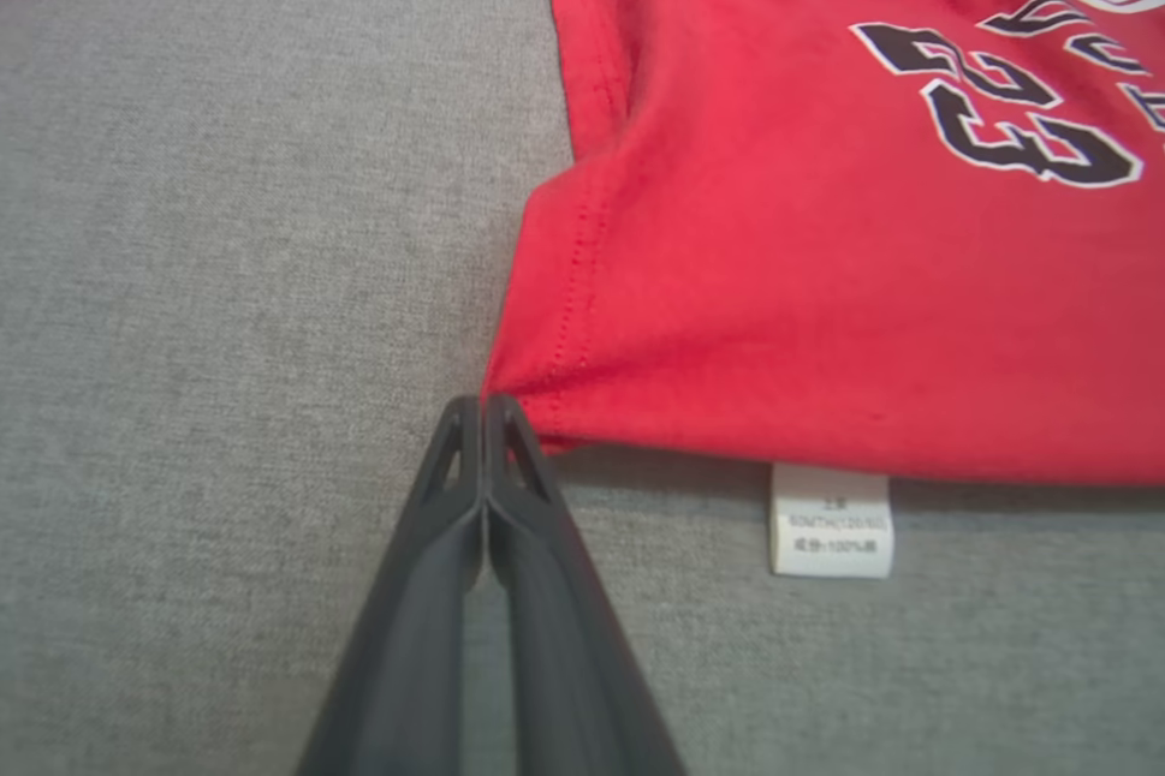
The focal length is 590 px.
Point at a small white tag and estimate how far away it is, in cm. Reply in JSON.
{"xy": [833, 531], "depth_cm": 12.2}
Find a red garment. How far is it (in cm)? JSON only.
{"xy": [892, 249], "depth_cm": 16.0}
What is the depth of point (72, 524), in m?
0.106
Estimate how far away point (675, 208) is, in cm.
16.0
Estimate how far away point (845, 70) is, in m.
0.209
